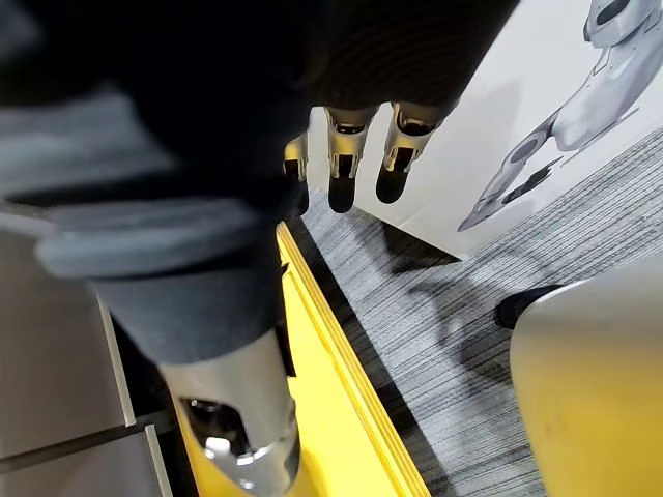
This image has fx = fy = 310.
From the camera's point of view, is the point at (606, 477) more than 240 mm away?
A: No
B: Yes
A
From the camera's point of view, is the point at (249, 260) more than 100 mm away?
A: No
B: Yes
A
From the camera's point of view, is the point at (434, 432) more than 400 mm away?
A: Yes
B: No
A
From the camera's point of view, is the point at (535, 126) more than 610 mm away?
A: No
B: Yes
A
